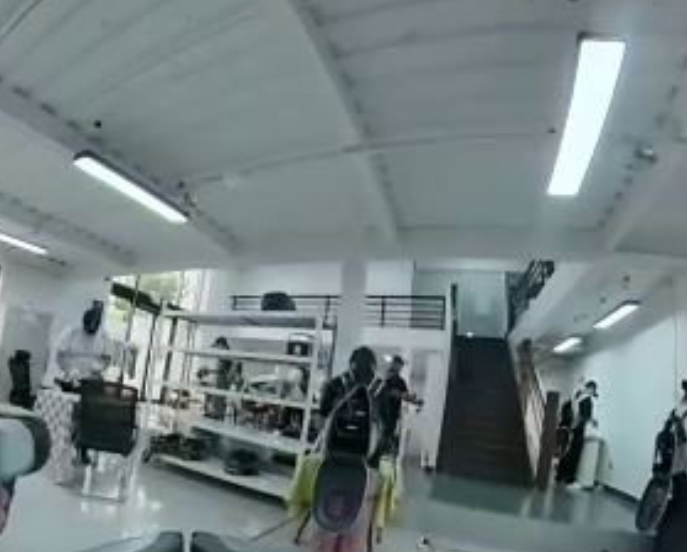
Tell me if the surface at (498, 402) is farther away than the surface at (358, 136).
Yep.
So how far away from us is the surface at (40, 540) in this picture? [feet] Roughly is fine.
4
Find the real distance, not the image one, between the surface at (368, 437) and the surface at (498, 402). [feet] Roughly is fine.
17
